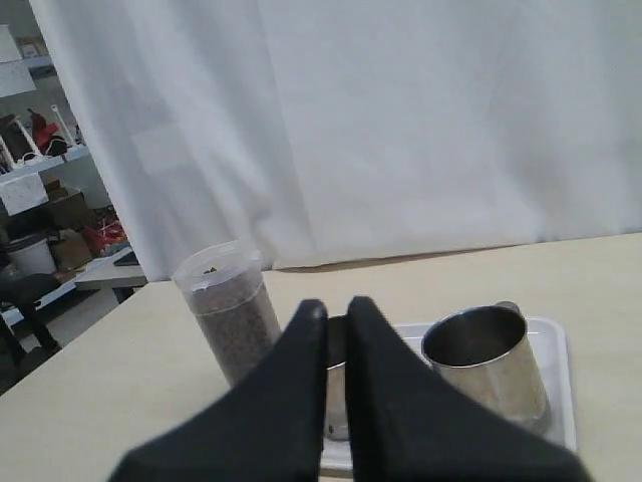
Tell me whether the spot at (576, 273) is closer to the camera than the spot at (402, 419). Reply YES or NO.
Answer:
NO
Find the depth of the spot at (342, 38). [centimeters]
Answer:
approx. 64.3 centimeters
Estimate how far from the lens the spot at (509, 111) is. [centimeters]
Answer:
approx. 61.4 centimeters
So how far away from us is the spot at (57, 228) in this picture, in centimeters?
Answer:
approx. 286.2 centimeters
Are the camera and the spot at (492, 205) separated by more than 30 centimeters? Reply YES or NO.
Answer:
YES
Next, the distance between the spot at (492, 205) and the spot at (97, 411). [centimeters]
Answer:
approx. 57.8 centimeters
